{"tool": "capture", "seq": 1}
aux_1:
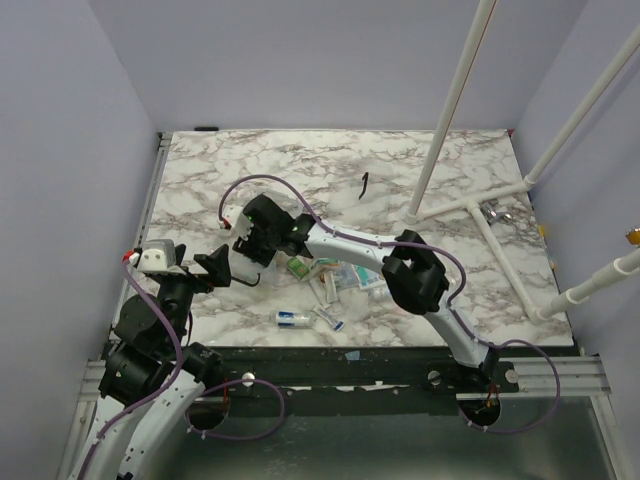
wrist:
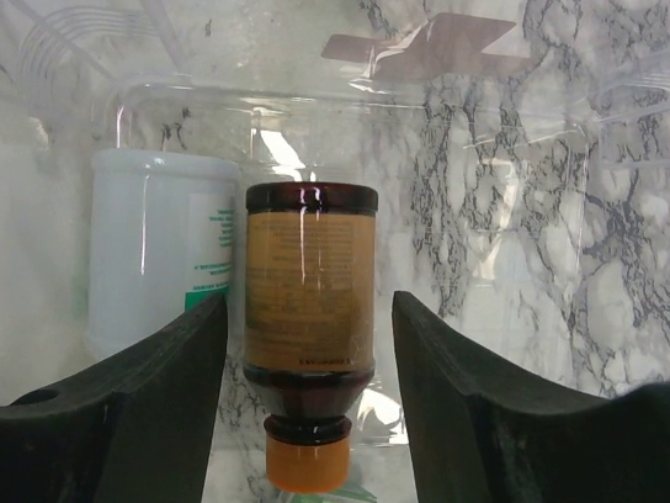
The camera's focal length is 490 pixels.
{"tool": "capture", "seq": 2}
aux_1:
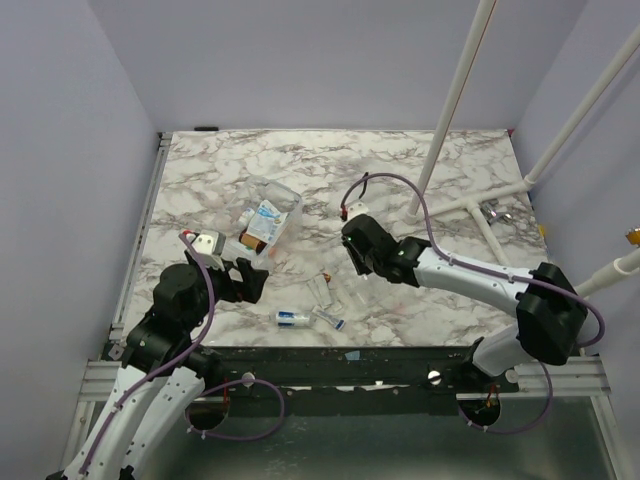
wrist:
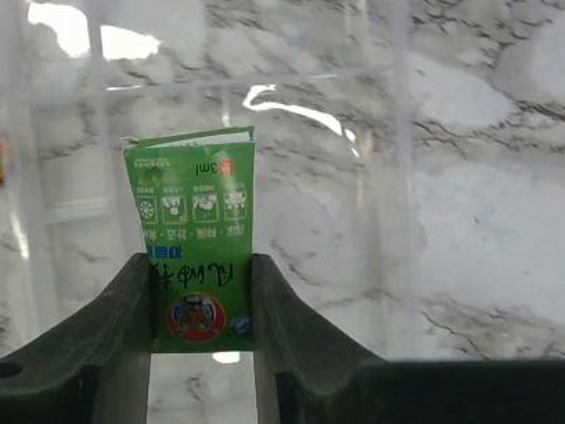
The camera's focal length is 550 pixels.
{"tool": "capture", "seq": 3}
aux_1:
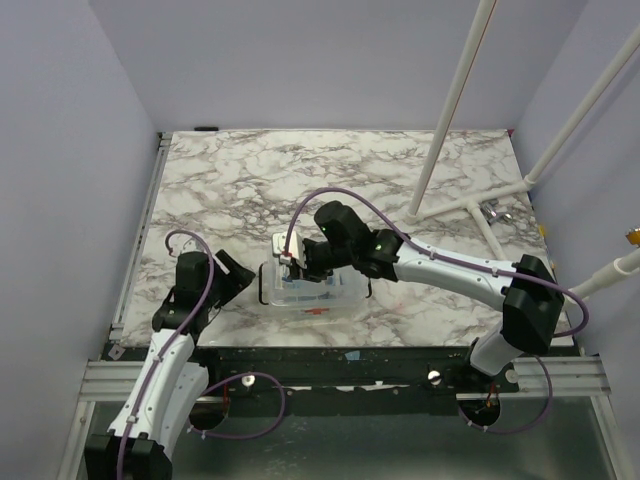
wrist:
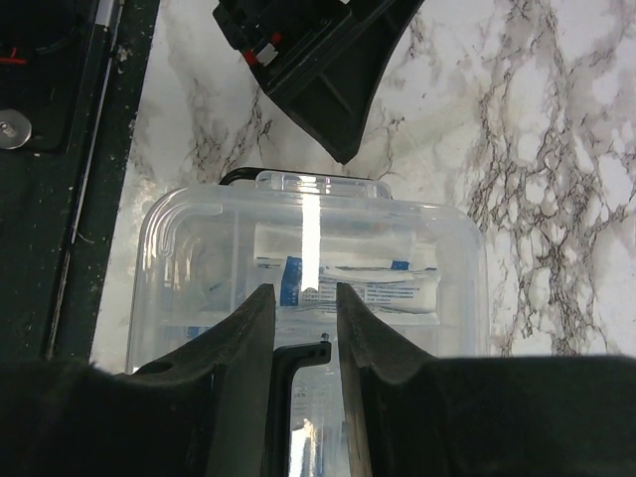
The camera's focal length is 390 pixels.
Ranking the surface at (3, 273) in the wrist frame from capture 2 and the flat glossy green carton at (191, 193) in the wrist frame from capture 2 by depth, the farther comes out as the surface at (3, 273) in the wrist frame from capture 2.
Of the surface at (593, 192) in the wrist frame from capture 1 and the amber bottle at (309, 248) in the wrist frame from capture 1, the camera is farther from the surface at (593, 192) in the wrist frame from capture 1.
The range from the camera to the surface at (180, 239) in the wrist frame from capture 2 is 134 mm.
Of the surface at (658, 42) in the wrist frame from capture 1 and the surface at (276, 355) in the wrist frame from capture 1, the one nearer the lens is the surface at (276, 355) in the wrist frame from capture 1.
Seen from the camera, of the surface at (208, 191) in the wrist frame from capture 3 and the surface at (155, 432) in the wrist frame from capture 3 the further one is the surface at (208, 191) in the wrist frame from capture 3.
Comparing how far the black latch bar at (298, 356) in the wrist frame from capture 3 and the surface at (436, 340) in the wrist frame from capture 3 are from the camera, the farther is the surface at (436, 340) in the wrist frame from capture 3.
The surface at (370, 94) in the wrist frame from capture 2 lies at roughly 239 mm from the camera.
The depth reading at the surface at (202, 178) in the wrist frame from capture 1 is 146 mm.
